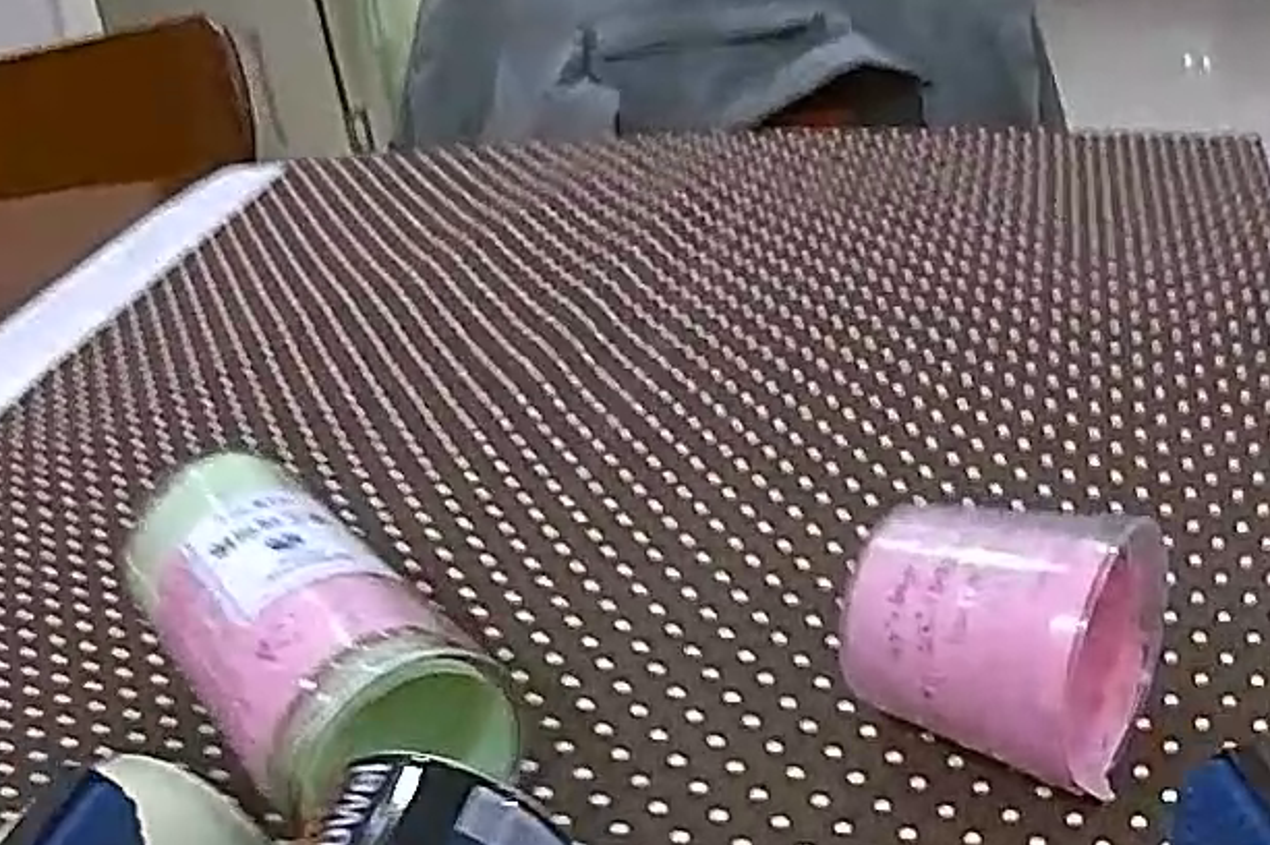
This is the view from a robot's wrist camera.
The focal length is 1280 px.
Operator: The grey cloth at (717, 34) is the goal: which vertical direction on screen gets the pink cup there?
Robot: up
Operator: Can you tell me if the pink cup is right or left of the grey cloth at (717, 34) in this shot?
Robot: right
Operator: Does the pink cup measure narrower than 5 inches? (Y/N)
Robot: Y
